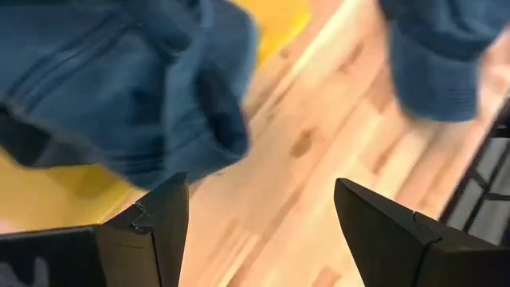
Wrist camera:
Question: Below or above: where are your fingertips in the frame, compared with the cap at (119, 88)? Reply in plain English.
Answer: The fingertips appear below the cap at (119, 88) in the frame.

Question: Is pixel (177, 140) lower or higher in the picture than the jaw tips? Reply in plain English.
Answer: Pixel (177, 140) is higher in the picture.

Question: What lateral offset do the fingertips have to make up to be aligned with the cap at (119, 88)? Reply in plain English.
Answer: Should be 3.3 inches left.

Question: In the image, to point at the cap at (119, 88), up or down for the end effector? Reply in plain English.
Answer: Shift up.

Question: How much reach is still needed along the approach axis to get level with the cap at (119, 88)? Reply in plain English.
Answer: About 1.8 inches, forward only.

